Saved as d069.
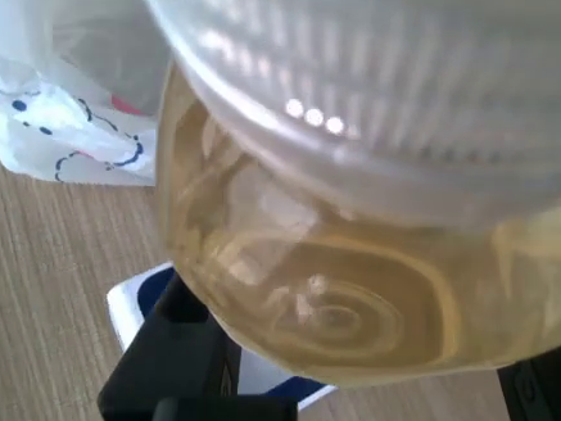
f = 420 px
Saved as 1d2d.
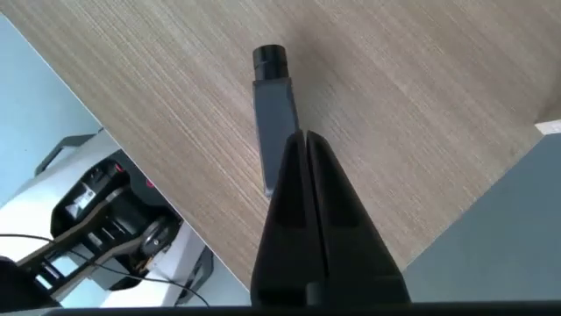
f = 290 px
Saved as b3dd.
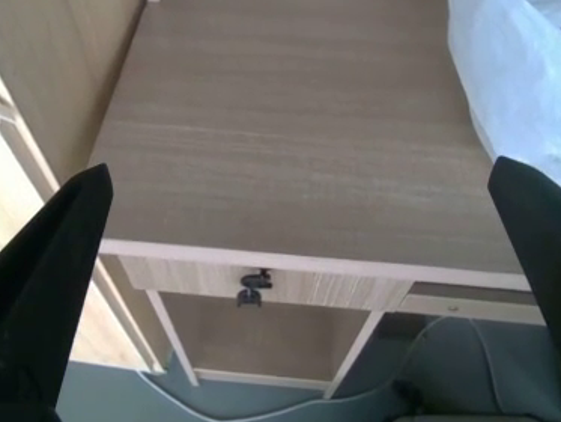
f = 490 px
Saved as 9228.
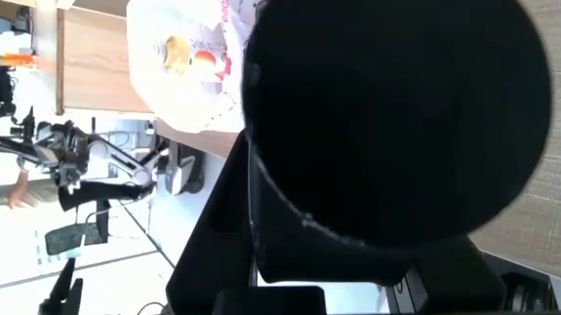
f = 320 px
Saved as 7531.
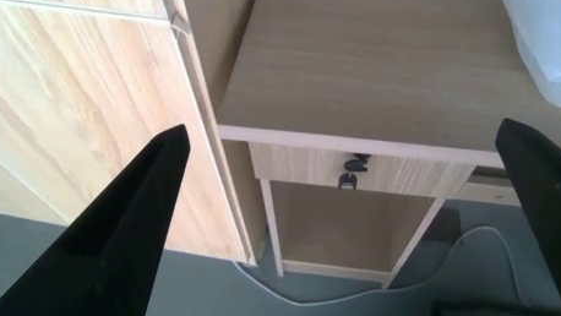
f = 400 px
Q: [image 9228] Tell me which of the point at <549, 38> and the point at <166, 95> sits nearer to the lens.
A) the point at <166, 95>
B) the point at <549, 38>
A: B)
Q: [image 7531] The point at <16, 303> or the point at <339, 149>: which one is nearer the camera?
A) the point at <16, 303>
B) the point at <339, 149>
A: A)
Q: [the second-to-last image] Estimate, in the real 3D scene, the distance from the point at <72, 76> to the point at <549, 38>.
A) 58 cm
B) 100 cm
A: B)
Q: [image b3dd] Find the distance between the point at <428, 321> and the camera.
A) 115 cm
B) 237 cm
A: A)
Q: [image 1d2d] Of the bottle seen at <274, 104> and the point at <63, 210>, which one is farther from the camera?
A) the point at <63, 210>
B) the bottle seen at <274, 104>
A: A)
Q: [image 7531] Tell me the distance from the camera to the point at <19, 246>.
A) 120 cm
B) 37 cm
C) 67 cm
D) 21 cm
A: A)
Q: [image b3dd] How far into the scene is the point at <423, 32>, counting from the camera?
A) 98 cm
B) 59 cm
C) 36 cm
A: B)
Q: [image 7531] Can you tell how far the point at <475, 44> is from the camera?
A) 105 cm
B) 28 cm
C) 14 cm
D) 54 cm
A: D)
